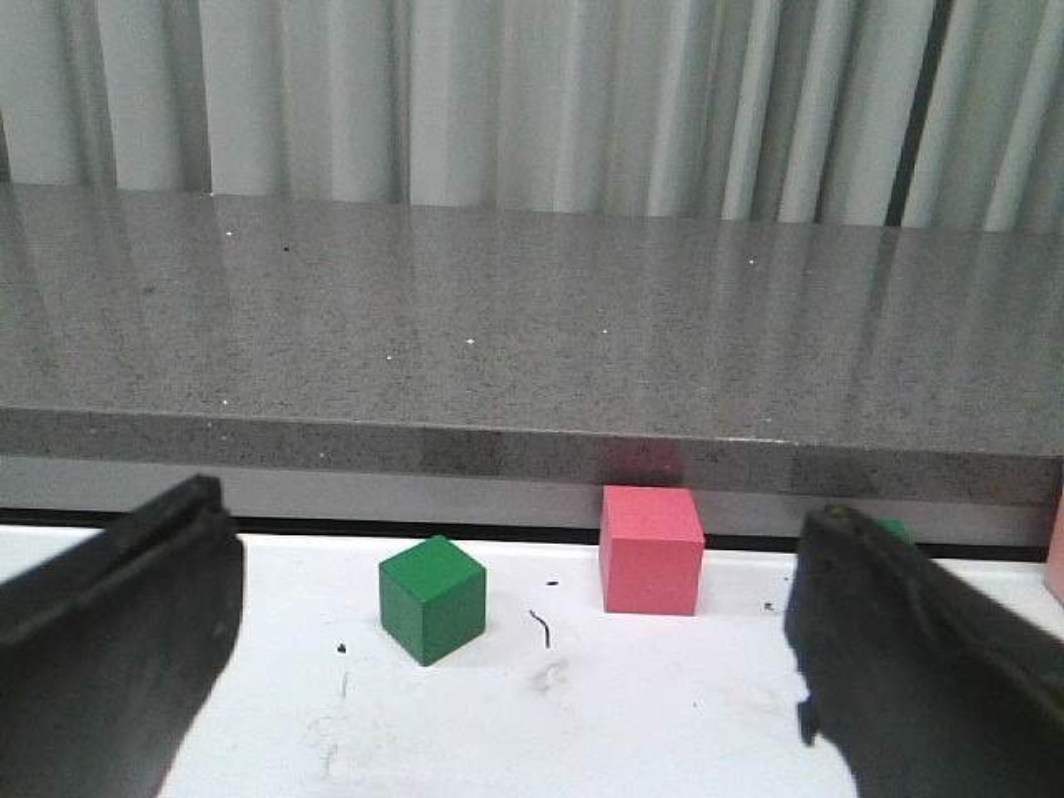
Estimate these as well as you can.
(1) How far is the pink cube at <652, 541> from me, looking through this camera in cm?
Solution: 51.0
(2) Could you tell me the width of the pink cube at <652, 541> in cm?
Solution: 6.4
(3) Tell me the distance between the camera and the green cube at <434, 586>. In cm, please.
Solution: 47.8
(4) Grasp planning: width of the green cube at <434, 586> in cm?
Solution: 7.4
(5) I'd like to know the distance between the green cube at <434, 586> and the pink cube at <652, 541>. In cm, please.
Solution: 13.7
